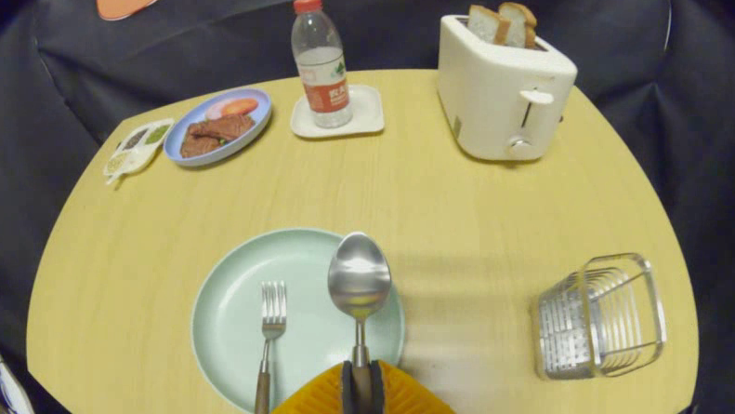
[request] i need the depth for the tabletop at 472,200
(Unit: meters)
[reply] 0.337
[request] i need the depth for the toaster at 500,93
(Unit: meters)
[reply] 0.272
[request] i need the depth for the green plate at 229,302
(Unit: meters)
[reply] 0.268
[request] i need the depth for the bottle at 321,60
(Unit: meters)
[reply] 0.333
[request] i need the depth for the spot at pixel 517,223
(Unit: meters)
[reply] 0.311
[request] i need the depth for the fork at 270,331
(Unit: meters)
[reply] 0.247
